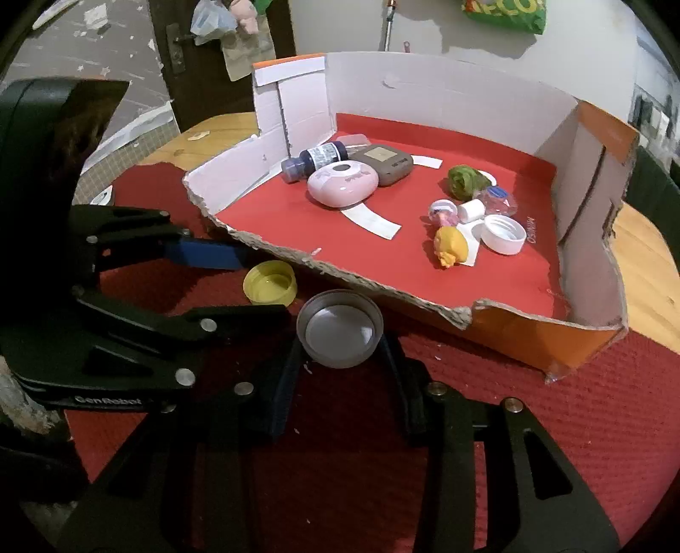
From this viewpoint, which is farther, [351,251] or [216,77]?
[216,77]

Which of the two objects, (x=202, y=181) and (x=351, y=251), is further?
(x=202, y=181)

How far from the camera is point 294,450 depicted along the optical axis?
0.312 ft

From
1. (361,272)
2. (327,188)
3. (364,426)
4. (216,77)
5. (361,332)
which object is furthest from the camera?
(216,77)

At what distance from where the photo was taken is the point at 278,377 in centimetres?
8.5

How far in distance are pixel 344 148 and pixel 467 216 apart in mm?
123

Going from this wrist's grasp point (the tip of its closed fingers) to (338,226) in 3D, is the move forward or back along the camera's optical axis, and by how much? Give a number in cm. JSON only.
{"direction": "forward", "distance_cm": 4.9}

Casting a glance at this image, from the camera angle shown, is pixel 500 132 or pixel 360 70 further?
pixel 360 70

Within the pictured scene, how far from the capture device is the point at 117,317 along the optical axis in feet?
0.231

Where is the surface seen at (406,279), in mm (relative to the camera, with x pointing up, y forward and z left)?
(-4, 143, -38)

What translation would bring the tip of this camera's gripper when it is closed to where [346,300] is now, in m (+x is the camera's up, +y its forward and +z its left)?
(0.022, 0.002, -0.003)

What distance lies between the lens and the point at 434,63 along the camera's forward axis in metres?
0.183

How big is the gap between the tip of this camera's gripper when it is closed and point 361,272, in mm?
43

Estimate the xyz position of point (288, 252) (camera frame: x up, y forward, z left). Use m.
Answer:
(0.008, 0.106, 0.020)

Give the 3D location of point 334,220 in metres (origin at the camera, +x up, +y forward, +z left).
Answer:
(0.036, 0.183, 0.003)

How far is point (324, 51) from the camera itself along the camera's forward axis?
3.491ft

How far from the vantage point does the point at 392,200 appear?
0.197 metres

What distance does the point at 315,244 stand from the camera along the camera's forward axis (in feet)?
0.548

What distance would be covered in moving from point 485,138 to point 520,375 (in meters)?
0.220

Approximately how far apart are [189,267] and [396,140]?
0.244 m

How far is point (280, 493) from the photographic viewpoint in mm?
81

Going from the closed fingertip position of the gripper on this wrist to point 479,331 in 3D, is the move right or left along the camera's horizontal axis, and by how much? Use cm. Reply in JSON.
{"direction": "right", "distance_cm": 5.9}

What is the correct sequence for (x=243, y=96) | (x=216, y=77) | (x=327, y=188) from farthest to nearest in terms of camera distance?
1. (x=243, y=96)
2. (x=216, y=77)
3. (x=327, y=188)

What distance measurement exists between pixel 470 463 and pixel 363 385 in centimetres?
7.1

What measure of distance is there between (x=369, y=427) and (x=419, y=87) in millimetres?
286

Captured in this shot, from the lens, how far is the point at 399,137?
259mm

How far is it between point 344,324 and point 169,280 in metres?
0.138
